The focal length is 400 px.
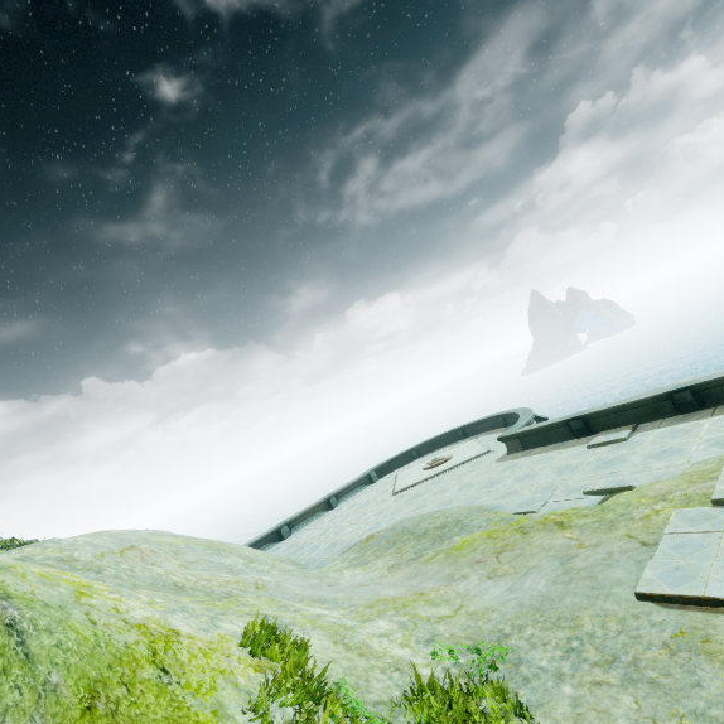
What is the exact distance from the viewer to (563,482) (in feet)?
42.3

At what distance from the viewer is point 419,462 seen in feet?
92.3

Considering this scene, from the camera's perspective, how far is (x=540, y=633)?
5.91m

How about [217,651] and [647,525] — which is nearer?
[217,651]

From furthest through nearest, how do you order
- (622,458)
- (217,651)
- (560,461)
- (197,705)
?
(560,461), (622,458), (217,651), (197,705)

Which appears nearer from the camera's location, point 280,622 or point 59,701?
point 59,701

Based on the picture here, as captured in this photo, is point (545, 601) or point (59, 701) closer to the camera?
point (59, 701)

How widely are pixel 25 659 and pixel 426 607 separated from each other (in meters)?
6.05

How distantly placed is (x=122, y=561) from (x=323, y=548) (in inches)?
329

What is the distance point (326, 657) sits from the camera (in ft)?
18.9

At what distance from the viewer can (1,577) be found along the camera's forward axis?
4.35 meters

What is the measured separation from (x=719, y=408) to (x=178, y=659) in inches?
623

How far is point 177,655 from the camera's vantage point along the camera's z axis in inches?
179

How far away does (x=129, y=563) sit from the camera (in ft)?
40.0

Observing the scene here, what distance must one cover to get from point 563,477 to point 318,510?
53.1 ft

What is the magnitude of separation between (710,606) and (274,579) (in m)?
8.24

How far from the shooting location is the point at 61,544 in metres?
12.2

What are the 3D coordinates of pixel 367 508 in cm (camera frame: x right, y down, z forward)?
(25, 778, 2149)

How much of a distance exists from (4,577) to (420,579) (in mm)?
7547

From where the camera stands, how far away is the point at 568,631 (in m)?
5.73

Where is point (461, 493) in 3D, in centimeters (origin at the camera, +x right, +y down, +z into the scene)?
(396, 535, 1660)

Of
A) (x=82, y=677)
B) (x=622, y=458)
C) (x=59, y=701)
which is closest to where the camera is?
(x=59, y=701)

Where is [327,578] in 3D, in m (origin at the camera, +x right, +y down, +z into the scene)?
(-0.93, 5.67, 10.66)
